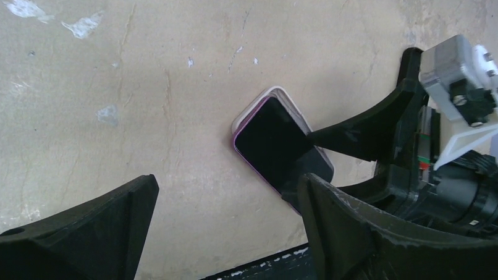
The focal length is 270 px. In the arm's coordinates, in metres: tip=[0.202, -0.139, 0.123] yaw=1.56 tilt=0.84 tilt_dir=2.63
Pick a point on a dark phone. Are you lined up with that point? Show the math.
Dark phone: at (273, 145)
Where the gripper would land if lowered straight down: (174, 147)
Error right in the picture ≈ 0.100 m
Error up in the picture ≈ -0.003 m
Picture right, in the arm's axes = (cos(yaw), sin(yaw)) = (cos(1.56), sin(1.56)) = (0.011, 1.000)
Picture up, in the arm's axes = (-sin(yaw), cos(yaw)) = (-1.000, 0.011)
Move = error right · picture right + error up · picture up = 0.100 · (0.011, 1.000) + (-0.003) · (-1.000, 0.011) = (0.004, 0.100) m
Goal = tip + move = (0.202, -0.139) + (0.004, 0.100) = (0.206, -0.039) m
Distance to move = √(0.004² + 0.100²) = 0.100 m
Lined up (within 0.02 m)? 0.100 ≥ 0.02, so no
